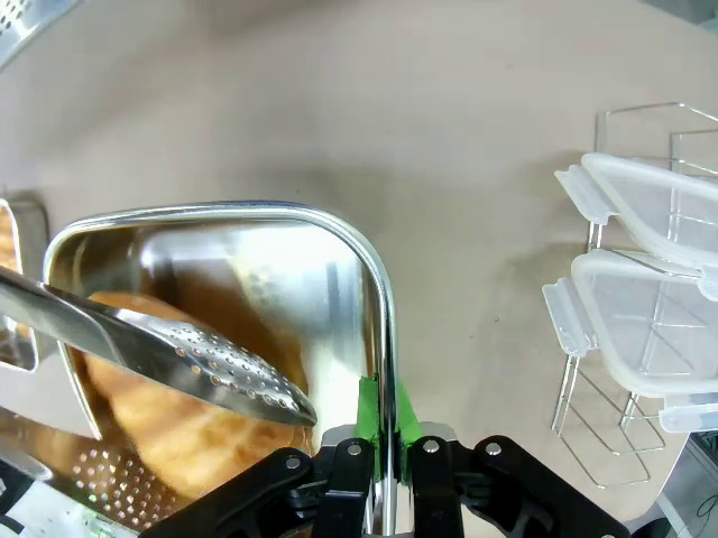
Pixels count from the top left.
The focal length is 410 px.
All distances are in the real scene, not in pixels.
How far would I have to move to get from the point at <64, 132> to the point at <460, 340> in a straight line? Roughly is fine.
Straight line: 43 cm.
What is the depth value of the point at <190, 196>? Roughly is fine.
Approximately 32 cm.
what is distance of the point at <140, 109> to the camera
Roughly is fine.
30 cm from the camera.
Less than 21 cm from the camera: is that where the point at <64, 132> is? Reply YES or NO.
NO
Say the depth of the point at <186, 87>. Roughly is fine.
I'd estimate 29 cm.
